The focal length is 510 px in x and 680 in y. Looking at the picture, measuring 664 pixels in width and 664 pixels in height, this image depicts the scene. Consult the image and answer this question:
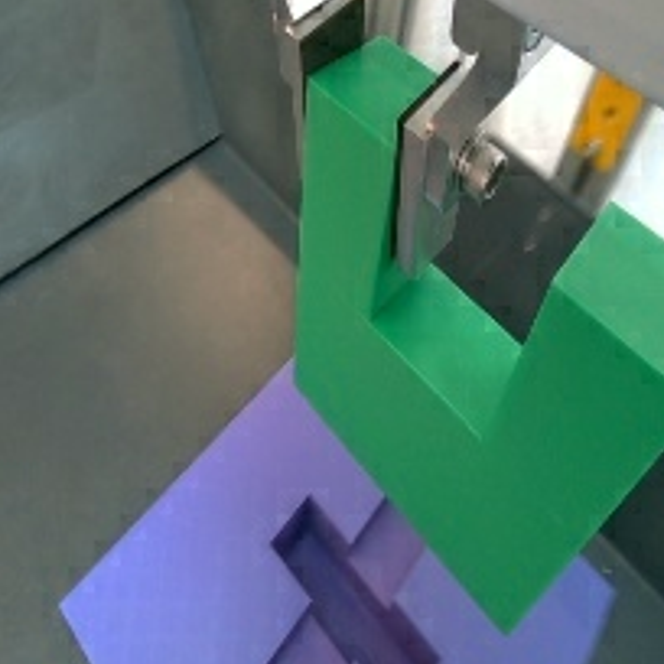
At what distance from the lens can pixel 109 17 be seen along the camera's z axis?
47.7cm

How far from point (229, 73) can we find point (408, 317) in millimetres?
413

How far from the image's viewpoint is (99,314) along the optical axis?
431 mm

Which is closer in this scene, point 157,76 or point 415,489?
point 415,489

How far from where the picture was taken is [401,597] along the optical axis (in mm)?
298

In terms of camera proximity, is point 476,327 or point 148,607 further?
point 148,607

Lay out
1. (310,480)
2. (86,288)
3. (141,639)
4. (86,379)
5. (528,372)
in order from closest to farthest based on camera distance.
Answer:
(528,372) → (141,639) → (310,480) → (86,379) → (86,288)

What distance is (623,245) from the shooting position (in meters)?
0.106

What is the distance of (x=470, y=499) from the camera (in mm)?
147

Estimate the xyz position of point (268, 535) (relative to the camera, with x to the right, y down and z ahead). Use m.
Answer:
(-0.038, 0.091, 0.307)

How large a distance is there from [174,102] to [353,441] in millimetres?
421

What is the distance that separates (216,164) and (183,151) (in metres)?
0.034

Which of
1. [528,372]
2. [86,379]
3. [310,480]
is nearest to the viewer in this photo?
[528,372]

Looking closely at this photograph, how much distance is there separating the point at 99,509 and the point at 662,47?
38.0 cm

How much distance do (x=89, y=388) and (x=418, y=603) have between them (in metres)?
0.273

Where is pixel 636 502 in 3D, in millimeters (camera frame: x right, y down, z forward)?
(215, 90, 353)

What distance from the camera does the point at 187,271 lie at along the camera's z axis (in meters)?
0.460

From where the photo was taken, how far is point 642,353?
0.301 feet

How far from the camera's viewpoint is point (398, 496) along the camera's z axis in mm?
176

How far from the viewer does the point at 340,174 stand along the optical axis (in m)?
0.132

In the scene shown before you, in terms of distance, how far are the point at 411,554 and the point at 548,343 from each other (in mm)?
249

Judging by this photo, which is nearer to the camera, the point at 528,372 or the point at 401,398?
the point at 528,372

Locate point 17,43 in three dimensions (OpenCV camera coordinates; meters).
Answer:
(-0.273, -0.188, 0.437)
